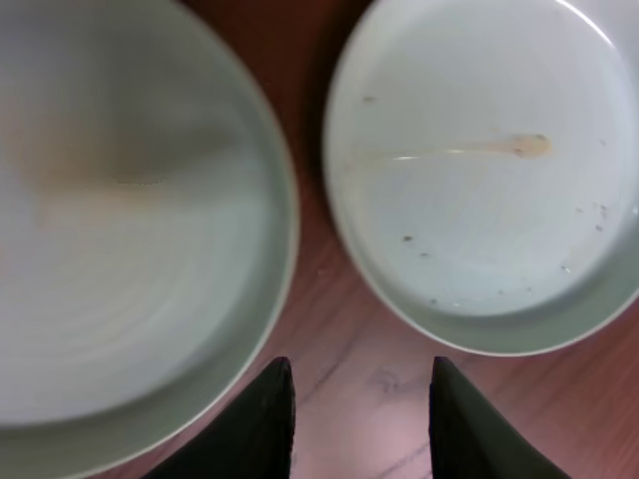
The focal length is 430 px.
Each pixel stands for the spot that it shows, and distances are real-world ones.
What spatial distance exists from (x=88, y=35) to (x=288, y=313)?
13.2cm

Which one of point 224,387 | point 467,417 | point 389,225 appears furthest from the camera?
point 389,225

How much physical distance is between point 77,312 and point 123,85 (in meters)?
0.089

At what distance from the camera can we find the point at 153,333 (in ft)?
0.583

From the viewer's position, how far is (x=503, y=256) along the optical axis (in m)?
0.206

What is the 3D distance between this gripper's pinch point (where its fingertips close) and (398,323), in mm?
109

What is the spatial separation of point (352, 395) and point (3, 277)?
0.146m

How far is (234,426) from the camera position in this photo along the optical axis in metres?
0.066

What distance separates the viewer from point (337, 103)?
0.184m

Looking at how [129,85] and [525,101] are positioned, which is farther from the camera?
[525,101]

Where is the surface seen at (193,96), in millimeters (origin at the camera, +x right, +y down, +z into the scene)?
(-49, -57, 176)

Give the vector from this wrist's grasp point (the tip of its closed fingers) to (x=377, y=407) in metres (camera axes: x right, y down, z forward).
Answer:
(0.019, 0.044, 0.105)

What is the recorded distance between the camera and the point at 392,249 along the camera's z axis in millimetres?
196

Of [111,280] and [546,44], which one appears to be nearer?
[111,280]

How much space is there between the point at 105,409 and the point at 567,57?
10.31 inches

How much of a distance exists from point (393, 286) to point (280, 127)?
0.086 meters

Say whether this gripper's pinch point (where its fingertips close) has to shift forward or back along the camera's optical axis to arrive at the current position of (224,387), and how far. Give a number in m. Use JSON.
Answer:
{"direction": "forward", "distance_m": 0.074}

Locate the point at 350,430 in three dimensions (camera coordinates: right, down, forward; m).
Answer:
(0.015, 0.088, 0.198)

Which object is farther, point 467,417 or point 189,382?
point 189,382

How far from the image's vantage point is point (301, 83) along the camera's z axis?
18.6 cm

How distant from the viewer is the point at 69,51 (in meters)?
0.166

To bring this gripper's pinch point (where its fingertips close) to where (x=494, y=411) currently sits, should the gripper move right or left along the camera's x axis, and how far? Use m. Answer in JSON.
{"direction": "right", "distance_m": 0.021}

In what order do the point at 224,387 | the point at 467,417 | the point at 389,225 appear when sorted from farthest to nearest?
the point at 389,225
the point at 224,387
the point at 467,417

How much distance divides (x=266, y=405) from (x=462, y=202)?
0.156m

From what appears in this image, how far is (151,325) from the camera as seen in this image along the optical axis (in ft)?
0.582

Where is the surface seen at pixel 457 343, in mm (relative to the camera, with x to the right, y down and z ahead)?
(62, 47, 189)

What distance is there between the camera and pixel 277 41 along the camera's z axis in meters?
0.183
